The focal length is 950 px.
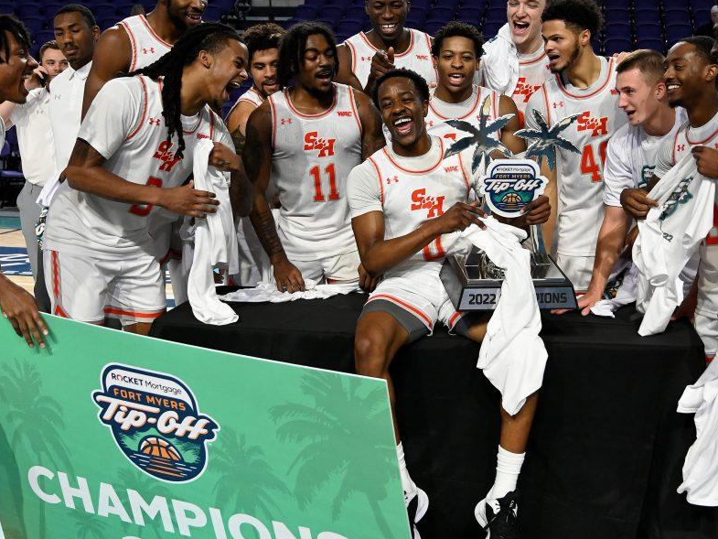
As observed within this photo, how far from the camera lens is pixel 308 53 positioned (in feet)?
12.7

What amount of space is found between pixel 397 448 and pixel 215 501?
0.57m

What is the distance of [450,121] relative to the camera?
10.7 feet

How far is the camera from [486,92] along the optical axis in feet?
13.2

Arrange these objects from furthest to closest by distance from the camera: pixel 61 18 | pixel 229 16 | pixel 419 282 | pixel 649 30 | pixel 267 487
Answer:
pixel 229 16, pixel 649 30, pixel 61 18, pixel 419 282, pixel 267 487

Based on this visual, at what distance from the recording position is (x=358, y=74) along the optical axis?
4575mm

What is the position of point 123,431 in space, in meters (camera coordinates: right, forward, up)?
(-0.71, 2.93, -0.49)

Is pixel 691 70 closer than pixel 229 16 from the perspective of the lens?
Yes

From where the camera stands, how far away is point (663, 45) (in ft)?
36.6

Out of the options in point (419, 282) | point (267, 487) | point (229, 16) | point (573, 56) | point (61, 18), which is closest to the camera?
point (267, 487)

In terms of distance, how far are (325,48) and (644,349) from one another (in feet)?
5.91

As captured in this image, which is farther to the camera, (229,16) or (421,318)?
(229,16)

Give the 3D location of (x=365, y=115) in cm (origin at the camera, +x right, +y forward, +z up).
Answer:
(3, 399, 65)

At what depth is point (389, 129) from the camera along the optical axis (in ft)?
11.5

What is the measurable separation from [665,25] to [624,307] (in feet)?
30.8

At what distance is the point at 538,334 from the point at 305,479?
0.87m

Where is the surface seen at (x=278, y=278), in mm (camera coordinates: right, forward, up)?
(-318, 3772, -36)

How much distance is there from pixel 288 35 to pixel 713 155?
5.98 feet

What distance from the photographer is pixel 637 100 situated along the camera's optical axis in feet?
11.3

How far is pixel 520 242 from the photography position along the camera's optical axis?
3139mm

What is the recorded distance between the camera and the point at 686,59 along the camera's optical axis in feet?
10.2

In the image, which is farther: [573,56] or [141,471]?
[573,56]

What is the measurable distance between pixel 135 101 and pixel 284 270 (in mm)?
870
